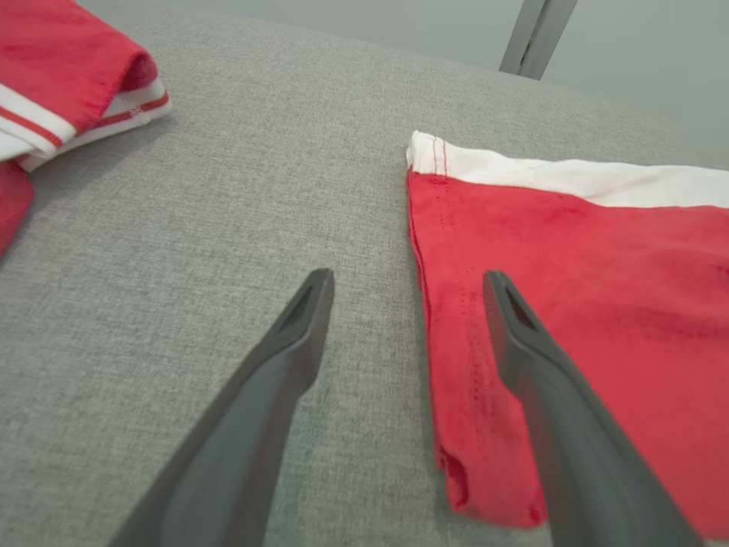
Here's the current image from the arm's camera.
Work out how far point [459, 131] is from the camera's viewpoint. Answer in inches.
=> 8.6 in
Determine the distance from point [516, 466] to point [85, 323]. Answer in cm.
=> 14.3 cm
